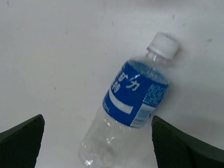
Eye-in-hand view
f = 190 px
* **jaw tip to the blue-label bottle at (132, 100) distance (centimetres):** 8
